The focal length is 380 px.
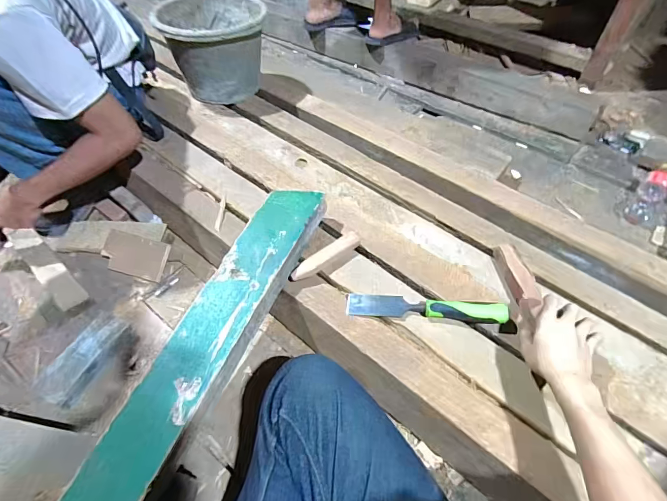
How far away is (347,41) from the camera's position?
1424mm

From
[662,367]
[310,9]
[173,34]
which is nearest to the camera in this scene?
[662,367]

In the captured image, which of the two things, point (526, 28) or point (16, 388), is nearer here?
point (16, 388)

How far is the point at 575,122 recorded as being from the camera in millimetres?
1113

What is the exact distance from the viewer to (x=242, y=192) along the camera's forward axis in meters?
0.831

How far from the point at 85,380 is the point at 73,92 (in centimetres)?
50.4

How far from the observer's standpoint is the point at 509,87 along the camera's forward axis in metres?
1.154

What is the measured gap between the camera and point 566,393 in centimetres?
45.3

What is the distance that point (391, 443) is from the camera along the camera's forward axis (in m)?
0.481

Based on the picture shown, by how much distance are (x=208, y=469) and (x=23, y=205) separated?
0.633 m

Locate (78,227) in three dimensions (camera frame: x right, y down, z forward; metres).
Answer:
(-0.618, -0.056, 0.929)

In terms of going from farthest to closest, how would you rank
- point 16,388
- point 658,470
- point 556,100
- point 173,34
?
point 556,100, point 173,34, point 16,388, point 658,470

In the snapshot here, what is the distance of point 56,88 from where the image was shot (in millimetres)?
624

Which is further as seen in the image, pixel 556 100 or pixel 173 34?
pixel 556 100

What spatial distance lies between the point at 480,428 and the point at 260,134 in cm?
80.6

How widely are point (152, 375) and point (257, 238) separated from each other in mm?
259

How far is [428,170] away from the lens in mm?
884

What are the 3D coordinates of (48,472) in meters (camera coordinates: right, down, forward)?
(-0.420, 0.326, 0.579)

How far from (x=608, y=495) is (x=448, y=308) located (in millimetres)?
295

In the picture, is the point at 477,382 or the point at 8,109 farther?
the point at 8,109

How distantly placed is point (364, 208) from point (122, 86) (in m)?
0.604

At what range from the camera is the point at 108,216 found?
0.983 m

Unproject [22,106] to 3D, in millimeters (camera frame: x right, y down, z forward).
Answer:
(-537, -249, 656)
